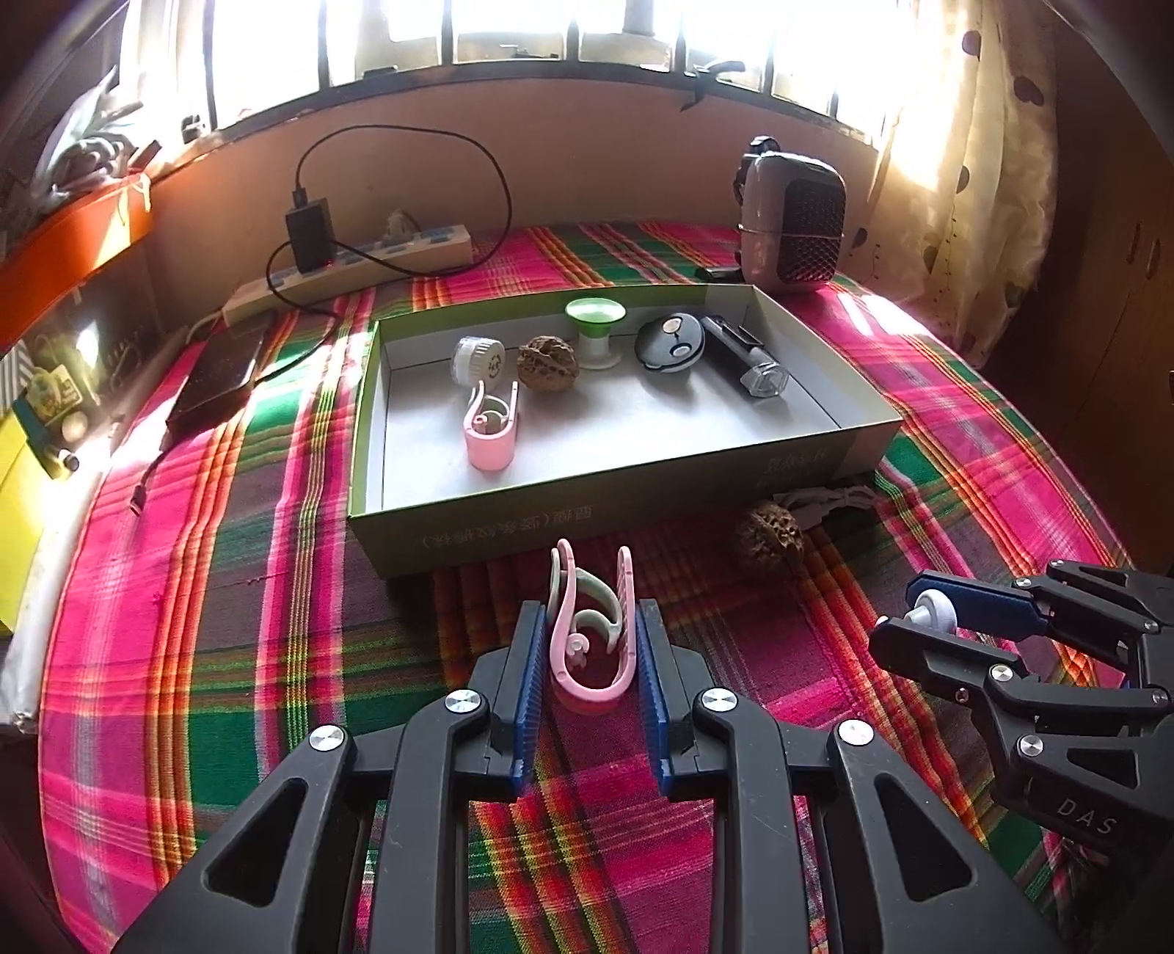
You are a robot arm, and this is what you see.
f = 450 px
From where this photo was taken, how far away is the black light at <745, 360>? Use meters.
0.228 m
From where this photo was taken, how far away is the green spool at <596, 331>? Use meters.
0.231 m
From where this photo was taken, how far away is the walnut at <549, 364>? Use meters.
0.209 m
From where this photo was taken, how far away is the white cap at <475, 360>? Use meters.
0.206 m
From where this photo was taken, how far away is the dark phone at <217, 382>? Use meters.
0.226 m
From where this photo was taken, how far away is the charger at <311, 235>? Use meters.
0.306 m
